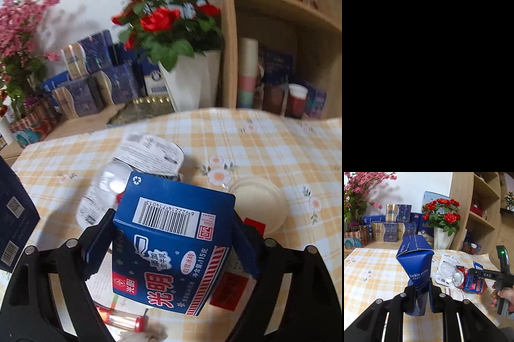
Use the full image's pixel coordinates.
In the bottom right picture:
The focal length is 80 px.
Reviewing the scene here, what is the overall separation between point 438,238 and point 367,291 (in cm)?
54.1

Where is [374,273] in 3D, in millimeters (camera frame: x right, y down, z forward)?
(-218, 67, 266)

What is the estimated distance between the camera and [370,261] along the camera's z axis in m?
0.322

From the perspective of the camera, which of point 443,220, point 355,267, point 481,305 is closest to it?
point 481,305

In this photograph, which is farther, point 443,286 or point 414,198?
point 414,198

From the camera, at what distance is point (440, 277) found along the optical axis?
0.306 metres

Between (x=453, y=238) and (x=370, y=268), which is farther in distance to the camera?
(x=453, y=238)

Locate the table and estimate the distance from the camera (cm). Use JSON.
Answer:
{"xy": [357, 276], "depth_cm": 22.0}

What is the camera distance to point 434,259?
0.463 m

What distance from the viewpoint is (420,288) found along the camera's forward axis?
0.089m

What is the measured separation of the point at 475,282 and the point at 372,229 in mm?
822

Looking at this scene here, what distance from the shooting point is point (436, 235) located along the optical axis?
1.923ft

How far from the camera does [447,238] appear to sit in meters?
0.566

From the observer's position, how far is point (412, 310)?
0.059 m

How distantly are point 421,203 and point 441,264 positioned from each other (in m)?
0.678

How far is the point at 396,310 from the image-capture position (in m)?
0.050

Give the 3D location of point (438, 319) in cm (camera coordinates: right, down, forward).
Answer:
(3.1, 17.8, 17.9)

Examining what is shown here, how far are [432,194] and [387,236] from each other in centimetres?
57.0
